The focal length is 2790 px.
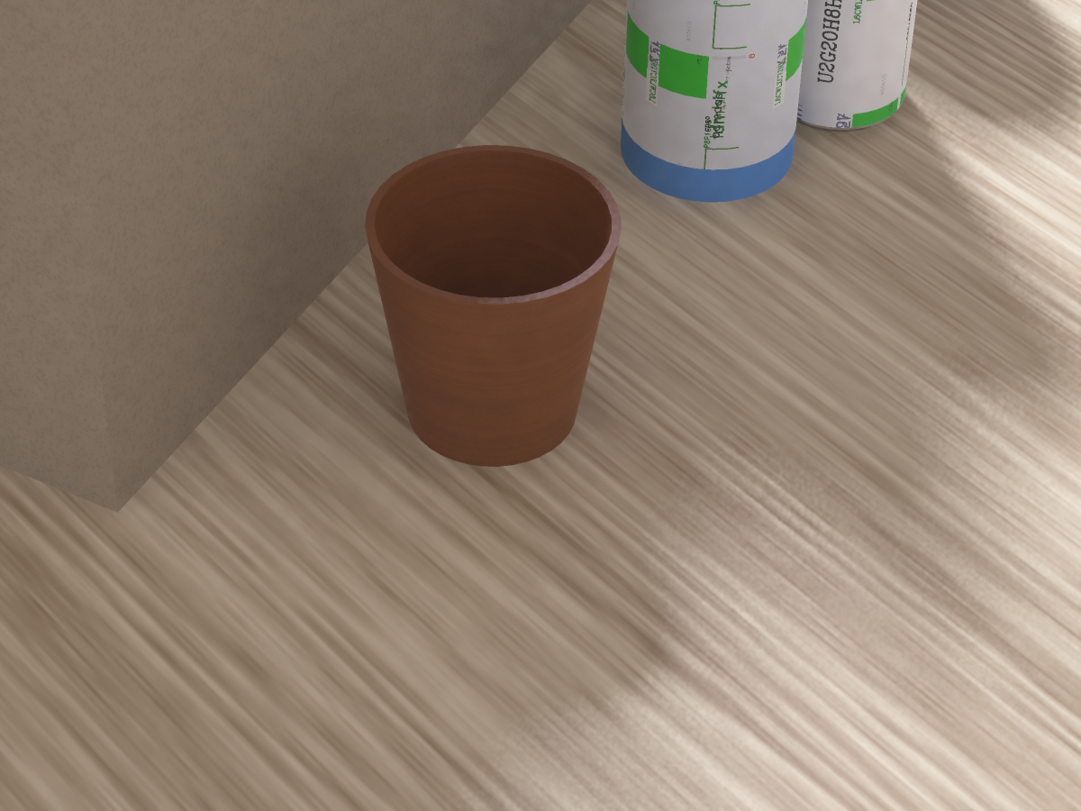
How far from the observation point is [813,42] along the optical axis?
3.365 ft

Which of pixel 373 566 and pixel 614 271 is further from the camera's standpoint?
pixel 614 271

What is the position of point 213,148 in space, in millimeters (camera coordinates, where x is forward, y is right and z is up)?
(873, -102, 81)

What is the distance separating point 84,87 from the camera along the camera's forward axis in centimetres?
79.1

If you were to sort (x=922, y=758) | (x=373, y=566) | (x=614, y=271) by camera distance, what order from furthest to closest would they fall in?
(x=614, y=271) > (x=373, y=566) > (x=922, y=758)

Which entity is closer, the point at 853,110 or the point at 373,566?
the point at 373,566

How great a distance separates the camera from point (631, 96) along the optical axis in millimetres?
1013

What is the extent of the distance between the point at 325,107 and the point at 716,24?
0.464 feet

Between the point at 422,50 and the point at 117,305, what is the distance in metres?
0.19

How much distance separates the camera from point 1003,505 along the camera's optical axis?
2.966 ft

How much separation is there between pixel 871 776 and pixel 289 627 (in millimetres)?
184

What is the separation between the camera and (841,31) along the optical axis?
1019mm

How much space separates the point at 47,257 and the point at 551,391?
167 mm

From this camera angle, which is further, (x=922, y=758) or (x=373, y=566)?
(x=373, y=566)

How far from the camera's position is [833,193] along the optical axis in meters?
1.03

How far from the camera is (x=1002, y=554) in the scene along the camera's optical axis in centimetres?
88.7

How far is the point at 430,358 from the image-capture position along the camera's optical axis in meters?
0.88

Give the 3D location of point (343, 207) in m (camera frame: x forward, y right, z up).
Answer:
(0.972, -0.069, 0.069)

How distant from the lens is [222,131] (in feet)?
2.87

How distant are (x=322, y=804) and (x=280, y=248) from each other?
0.21 meters

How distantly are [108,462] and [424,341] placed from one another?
10.7cm

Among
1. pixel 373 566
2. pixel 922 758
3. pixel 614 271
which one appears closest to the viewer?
pixel 922 758

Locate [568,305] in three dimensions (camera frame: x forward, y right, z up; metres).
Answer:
(0.864, 0.009, 0.031)
